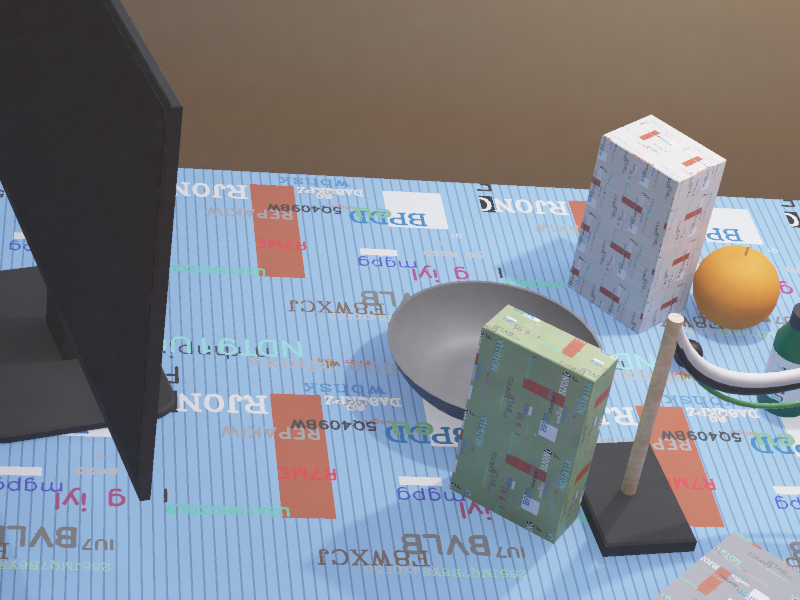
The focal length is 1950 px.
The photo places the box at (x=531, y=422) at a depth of 1.50 m.
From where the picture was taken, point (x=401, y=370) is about 1.63 m away.
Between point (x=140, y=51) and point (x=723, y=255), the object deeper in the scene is point (x=723, y=255).
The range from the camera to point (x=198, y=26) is 1.97 m.
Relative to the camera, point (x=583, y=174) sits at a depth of 2.13 m.
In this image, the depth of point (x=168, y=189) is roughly 1.26 m.
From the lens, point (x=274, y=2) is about 1.96 m away.
